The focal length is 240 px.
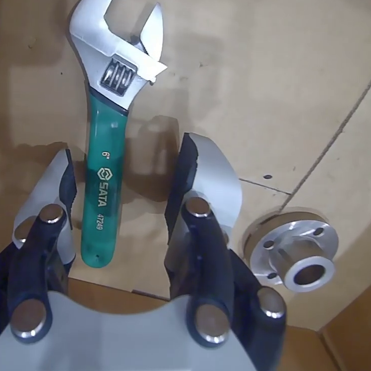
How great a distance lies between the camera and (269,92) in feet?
0.409

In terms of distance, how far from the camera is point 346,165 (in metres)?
0.156

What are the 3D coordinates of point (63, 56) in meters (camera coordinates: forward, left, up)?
(0.095, 0.055, 0.059)

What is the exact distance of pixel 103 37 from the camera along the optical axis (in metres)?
0.091

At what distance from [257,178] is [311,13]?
0.084 metres

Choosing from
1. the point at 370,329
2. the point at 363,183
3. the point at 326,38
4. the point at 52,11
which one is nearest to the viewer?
the point at 52,11

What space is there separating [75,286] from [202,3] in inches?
7.03

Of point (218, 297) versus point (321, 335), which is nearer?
point (218, 297)

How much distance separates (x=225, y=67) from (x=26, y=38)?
9.3 cm

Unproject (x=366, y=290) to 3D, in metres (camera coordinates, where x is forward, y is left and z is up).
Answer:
(0.226, -0.142, -0.082)

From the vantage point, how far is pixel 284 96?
127mm

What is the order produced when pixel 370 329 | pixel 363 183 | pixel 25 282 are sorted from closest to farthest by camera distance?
pixel 25 282 < pixel 363 183 < pixel 370 329

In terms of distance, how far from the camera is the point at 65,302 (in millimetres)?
60

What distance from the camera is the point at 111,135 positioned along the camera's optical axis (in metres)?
0.111

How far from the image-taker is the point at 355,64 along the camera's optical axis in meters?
0.125

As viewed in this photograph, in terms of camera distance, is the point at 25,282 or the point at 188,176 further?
the point at 188,176

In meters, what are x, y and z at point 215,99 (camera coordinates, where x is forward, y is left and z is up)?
(0.121, -0.014, 0.042)

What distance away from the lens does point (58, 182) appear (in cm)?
9.4

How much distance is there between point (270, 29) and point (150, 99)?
6.2 centimetres

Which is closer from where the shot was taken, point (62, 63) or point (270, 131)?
point (62, 63)

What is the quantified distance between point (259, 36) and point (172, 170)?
0.078m

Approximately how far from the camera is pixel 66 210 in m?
0.088

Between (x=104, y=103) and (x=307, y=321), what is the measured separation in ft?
0.807
